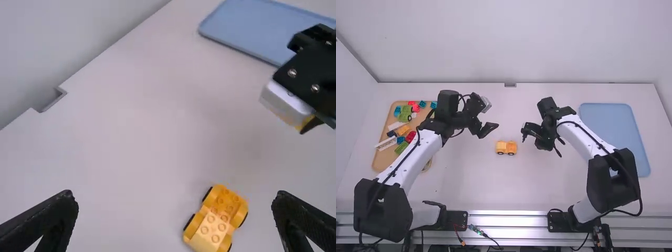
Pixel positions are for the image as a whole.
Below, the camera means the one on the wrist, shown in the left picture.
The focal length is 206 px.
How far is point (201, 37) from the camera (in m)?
0.523
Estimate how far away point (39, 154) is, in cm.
34.4
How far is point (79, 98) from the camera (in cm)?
40.9
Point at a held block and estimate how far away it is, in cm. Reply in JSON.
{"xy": [289, 107], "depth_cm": 15.8}
